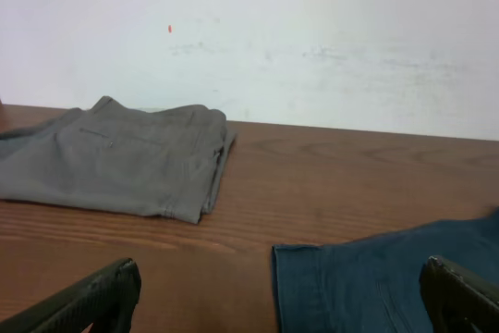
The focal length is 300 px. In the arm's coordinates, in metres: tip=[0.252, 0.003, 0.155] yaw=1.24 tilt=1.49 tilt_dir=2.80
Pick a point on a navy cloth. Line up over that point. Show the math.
Navy cloth: pixel (346, 285)
Where the gripper would land: below the picture
Error right in the picture ≈ 0.081 m
Error up in the picture ≈ 0.127 m
Picture right, in the arm's axes = (cos(yaw), sin(yaw)) = (cos(1.24), sin(1.24)) = (0.325, 0.946)
Picture up, in the arm's axes = (-sin(yaw), cos(yaw)) = (-0.946, 0.325)
Move = error right × picture right + error up × picture up = 0.081 × (0.325, 0.946) + 0.127 × (-0.946, 0.325) = (-0.094, 0.118) m
Goal = tip + move = (0.252, 0.003) + (-0.094, 0.118) = (0.158, 0.121) m
Distance to move = √((-0.094)² + 0.118²) = 0.151 m
Lined up before moving (within 0.02 m)? 0.151 ≥ 0.02, so no
